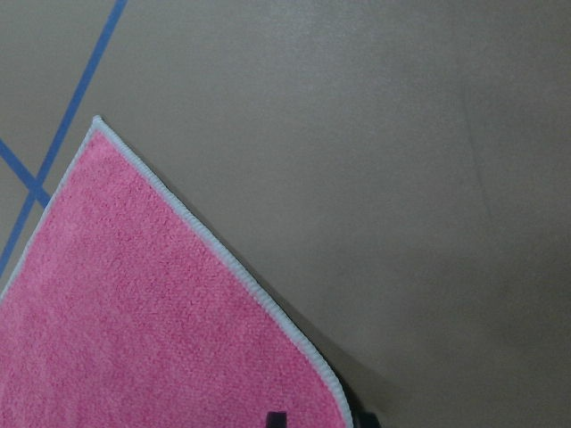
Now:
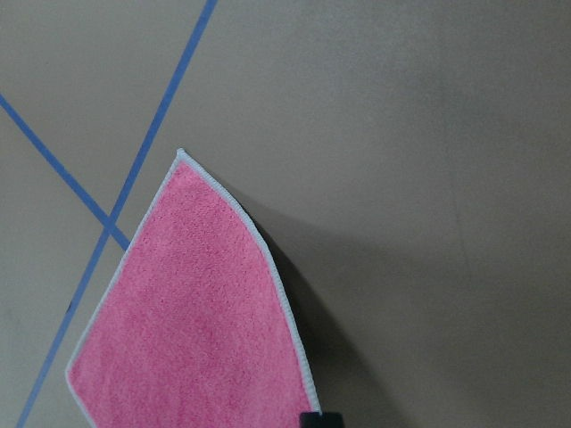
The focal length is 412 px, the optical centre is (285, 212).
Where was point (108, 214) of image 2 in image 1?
[34, 176]
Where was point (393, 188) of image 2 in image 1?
[380, 112]
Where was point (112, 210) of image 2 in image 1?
[39, 172]
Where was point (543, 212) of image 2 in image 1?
out of view
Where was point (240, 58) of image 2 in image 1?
out of view
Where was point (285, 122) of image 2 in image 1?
[247, 43]
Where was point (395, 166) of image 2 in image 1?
[384, 84]
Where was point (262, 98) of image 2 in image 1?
[219, 17]
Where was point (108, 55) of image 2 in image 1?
out of view
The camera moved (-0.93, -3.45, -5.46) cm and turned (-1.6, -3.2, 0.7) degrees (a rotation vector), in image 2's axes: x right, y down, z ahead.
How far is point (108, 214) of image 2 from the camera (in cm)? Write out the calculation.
Same point in image 1: (34, 176)
Lens distortion: small
With the camera's turn undone = (34, 176) rotated by (1.6, 3.2, -0.7) degrees = (63, 169)
Parallax in x = 63 − 108 = -45 px
Pixels from centre = 63 − 285 = -222 px
Depth = (focal length × move right − pixels from centre × move ahead) / parallax = (412 × (-0.93) − (-222) × (-5.46)) / (-45) = (-383.16 − 1212.12) / (-45) = -1595.28 / (-45) = 35.5 cm
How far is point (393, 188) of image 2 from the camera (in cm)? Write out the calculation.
Same point in image 1: (380, 112)
Lens distortion: small
With the camera's turn undone = (380, 112) rotated by (1.6, 3.2, -0.7) degrees = (404, 97)
Parallax in y = 97 − 188 = -91 px
Pixels from centre = 97 − 212 = -115 px
Depth = (focal length × move down − pixels from centre × move ahead) / parallax = (412 × (-3.45) − (-115) × (-5.46)) / (-91) = (-1421.4 − 627.9) / (-91) = -2049.3 / (-91) = 22.5 cm
